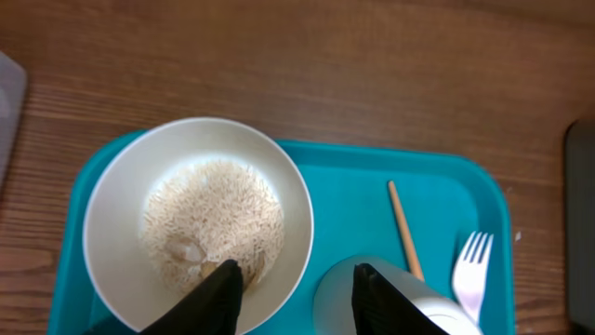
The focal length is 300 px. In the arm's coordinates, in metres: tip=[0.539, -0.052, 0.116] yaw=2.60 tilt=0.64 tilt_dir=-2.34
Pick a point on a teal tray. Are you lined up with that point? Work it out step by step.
Teal tray: pixel (453, 201)
Spot straight below the gripper: (269, 245)
Offset right in the picture: about 0.144 m
Offset up in the picture: about 0.032 m
Picture right, in the arm's axes = (cos(yaw), sin(yaw)) = (cos(2.60), sin(2.60)) = (-0.857, 0.516)
Picture up, in the arm's axes = (-sin(yaw), cos(yaw)) = (-0.516, -0.857)
Move = offset right * picture right + offset up * picture up = 0.144 * (-0.857, 0.516) + 0.032 * (-0.516, -0.857) = (-0.140, 0.047) m
New position = tip + move = (0.539, -0.052) + (-0.140, 0.047) = (0.399, -0.005) m
Length of the move = sqrt((-0.140)^2 + 0.047^2) = 0.148 m
Lined up (within 0.02 m)? 0.148 >= 0.02, so no
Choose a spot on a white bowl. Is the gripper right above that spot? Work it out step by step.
White bowl: pixel (191, 140)
Spot straight below the gripper: (269, 245)
Offset right in the picture: about -0.051 m
Offset up in the picture: about 0.064 m
Picture right, in the arm's axes = (cos(yaw), sin(yaw)) = (cos(2.60), sin(2.60)) = (-0.857, 0.516)
Picture up, in the arm's axes = (-sin(yaw), cos(yaw)) = (-0.516, -0.857)
Move = offset right * picture right + offset up * picture up = -0.051 * (-0.857, 0.516) + 0.064 * (-0.516, -0.857) = (0.011, -0.081) m
New position = tip + move = (0.539, -0.052) + (0.011, -0.081) = (0.550, -0.133) m
Length of the move = sqrt(0.011^2 + (-0.081)^2) = 0.082 m
Lined up (within 0.02 m)? 0.082 >= 0.02, so no
